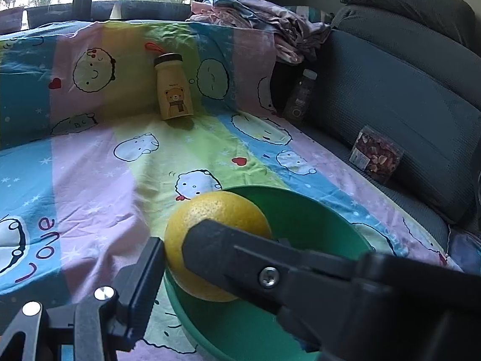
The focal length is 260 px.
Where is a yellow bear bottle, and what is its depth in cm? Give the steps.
Location: (173, 93)
Edges: (156, 88), (188, 83)
Span in the image = sqrt((188 - 156)^2 + (88 - 83)^2) = 32 px
True span: about 6.6 cm
Depth = focal length * true span / span in the image = 260 * 6.6 / 32 = 53.6 cm
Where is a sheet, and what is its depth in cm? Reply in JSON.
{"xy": [52, 173], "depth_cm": 32.2}
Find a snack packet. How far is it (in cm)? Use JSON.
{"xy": [375, 159], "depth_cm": 54.1}
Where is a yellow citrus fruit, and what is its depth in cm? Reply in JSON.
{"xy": [220, 207], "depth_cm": 11.2}
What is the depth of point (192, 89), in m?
0.583
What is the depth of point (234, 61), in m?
0.631
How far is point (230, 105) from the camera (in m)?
0.663
